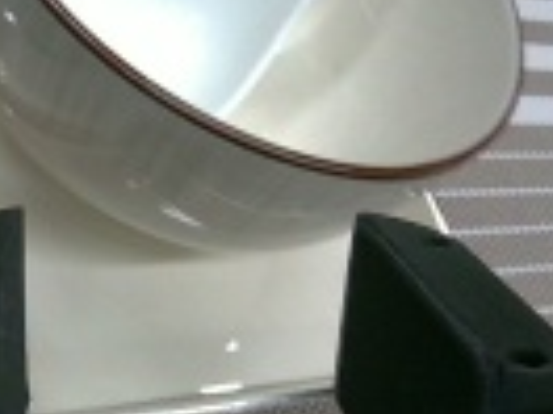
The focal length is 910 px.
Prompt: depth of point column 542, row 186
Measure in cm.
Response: 29.3 centimeters

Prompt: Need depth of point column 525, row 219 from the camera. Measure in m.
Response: 0.281 meters

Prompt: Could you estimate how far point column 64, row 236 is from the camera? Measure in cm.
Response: 19.2 centimeters

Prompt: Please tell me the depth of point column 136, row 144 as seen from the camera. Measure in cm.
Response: 14.5 centimeters

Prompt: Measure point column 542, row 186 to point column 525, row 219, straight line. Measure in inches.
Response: 0.7 inches

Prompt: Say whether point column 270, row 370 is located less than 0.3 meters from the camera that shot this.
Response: yes

